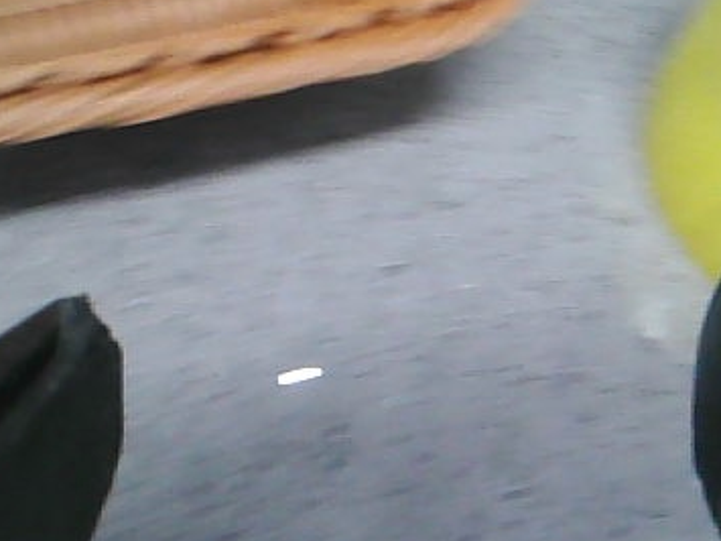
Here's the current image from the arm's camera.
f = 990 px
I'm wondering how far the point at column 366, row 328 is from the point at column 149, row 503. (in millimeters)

63 mm

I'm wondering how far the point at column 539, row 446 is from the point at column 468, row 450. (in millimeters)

17 mm

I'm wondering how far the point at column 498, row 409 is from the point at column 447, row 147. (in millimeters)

73 mm

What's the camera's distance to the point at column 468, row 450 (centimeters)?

24.4 cm

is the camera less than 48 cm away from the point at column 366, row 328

Yes

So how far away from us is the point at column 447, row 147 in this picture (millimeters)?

272 mm

